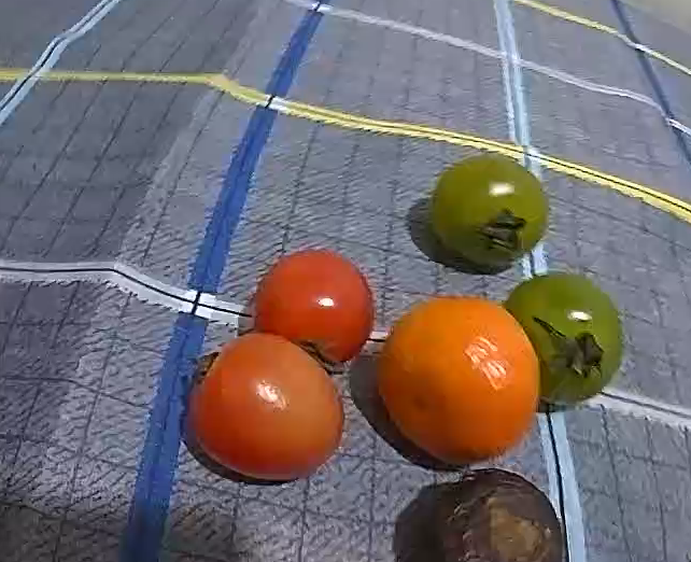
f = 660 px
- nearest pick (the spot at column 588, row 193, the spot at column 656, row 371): spot at column 656, row 371
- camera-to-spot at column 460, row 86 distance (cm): 30.0
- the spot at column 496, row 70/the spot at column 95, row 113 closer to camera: spot at column 95, row 113
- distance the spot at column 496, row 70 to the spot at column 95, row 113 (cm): 19.5
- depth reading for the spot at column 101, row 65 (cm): 26.0
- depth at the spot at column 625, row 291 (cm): 22.6
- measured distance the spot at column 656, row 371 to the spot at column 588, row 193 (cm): 8.9
